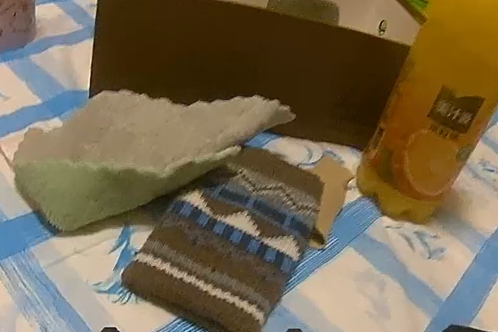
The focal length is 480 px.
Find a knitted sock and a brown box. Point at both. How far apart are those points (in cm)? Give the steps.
Knitted sock: at (218, 259), depth ≈ 29.5 cm
Brown box: at (197, 16), depth ≈ 34.4 cm
Difference in the image plane ≈ 18.1 cm
Depth difference = 34.4 - 29.5 = 4.9 cm
Straight-line distance = sqrt(difference in the image plane^2 + depth difference^2) = sqrt(18.1^2 + 4.9^2) = 18.8 cm
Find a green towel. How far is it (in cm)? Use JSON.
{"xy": [126, 147], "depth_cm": 31.5}
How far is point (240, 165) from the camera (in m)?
0.34
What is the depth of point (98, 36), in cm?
35.3
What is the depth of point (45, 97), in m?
0.41
